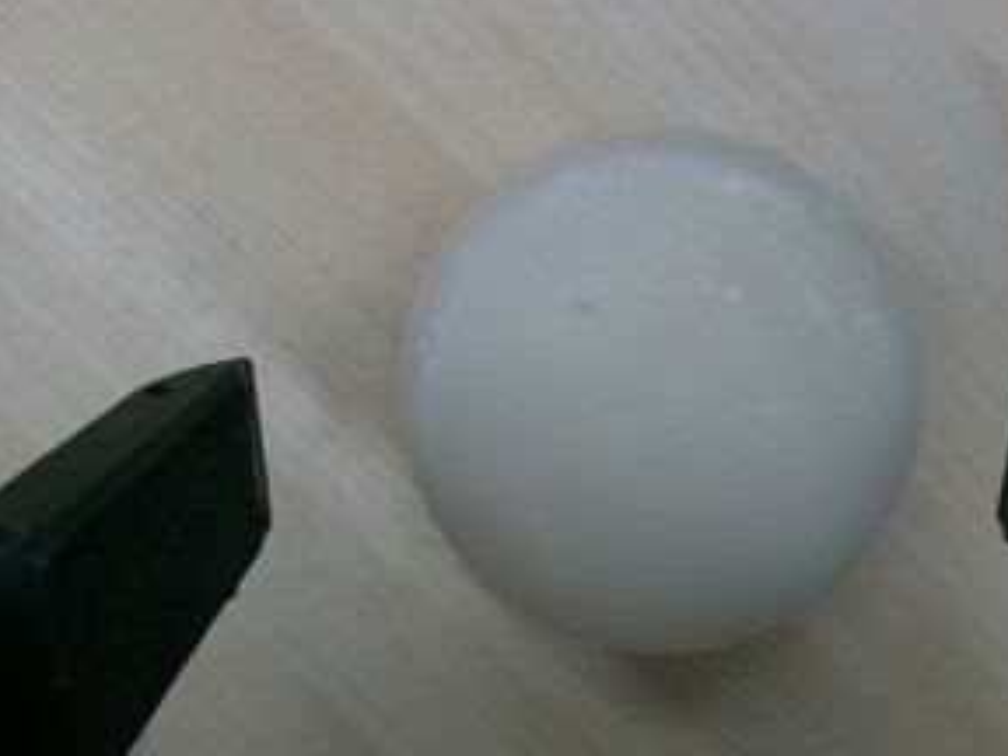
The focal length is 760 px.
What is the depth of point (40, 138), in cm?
12.1
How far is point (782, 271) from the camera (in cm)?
9.0
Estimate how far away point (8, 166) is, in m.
0.122
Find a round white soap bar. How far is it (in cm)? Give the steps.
Pixel: (663, 372)
Endpoints: (478, 573), (842, 209)
Size in the image = √((842 - 478)² + (573 - 209)²) = 515 px
Actual size ≈ 6.4 cm
Distance from the camera = focal length · actual size / size in the image = 760 · 6.4 / 515 = 9.4 cm
